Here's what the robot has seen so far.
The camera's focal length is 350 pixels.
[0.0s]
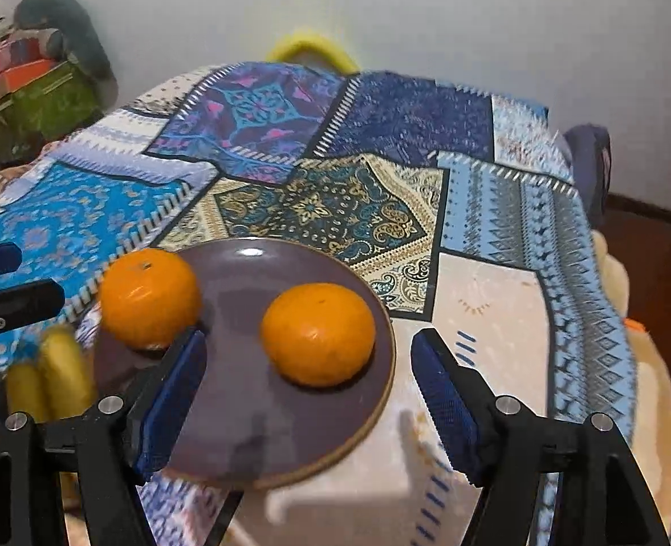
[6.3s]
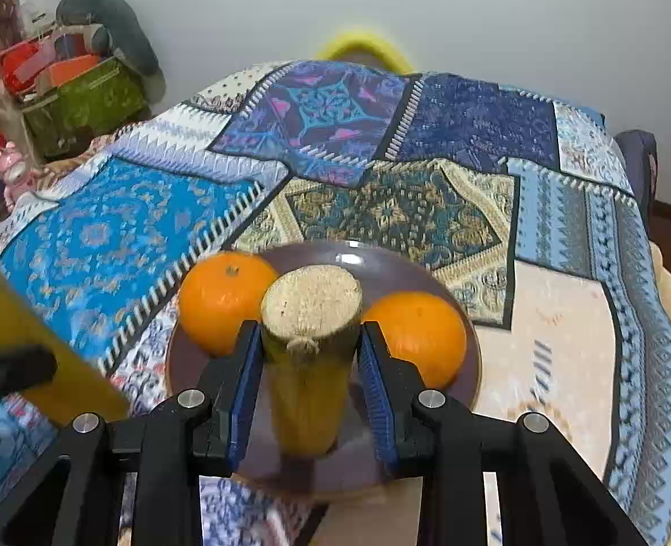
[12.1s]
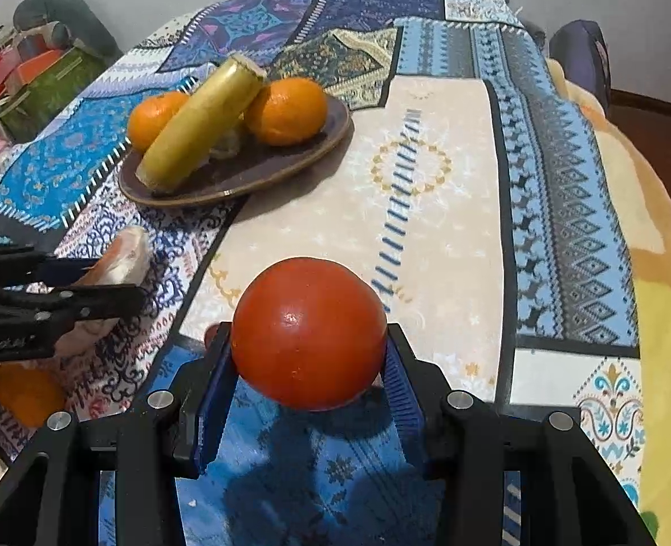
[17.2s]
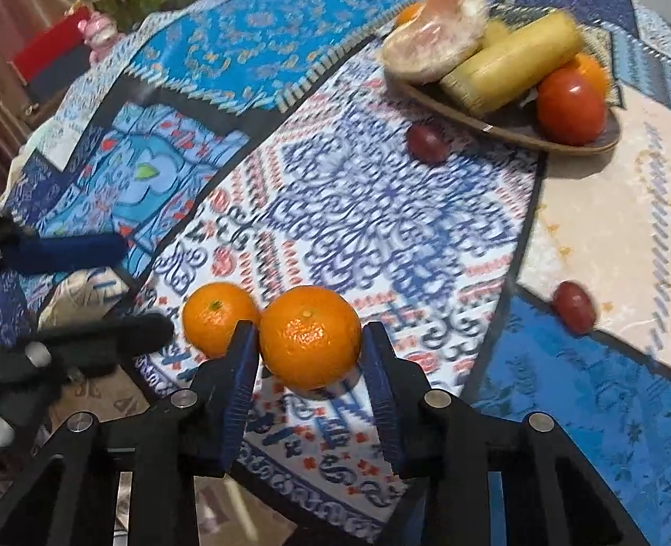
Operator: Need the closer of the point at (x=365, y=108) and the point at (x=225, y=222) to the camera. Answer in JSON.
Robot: {"answer": "point at (x=225, y=222)"}
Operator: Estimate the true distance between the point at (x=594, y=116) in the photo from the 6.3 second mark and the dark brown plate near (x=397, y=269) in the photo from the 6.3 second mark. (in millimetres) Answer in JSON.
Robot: {"answer_mm": 439}
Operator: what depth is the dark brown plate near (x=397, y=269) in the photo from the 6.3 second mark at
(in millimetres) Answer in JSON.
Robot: {"answer_mm": 262}
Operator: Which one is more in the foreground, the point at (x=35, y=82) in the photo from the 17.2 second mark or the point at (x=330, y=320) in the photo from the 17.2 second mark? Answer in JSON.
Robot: {"answer": "point at (x=330, y=320) in the photo from the 17.2 second mark"}
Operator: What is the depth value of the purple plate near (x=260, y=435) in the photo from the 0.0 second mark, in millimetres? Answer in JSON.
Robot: {"answer_mm": 177}
